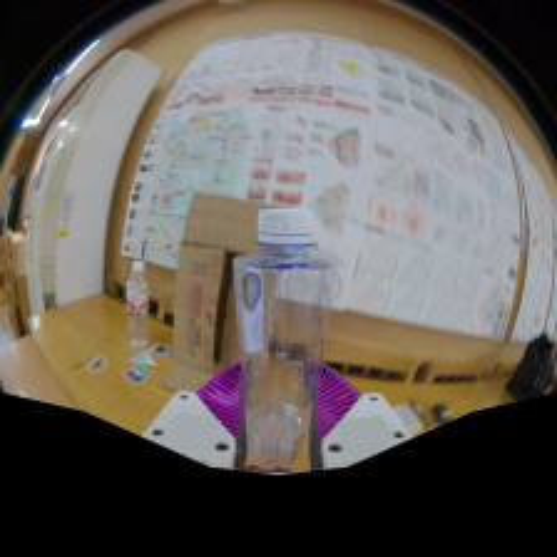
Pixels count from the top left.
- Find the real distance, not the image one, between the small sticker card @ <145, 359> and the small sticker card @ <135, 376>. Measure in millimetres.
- 77 mm
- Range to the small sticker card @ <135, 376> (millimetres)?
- 367 mm
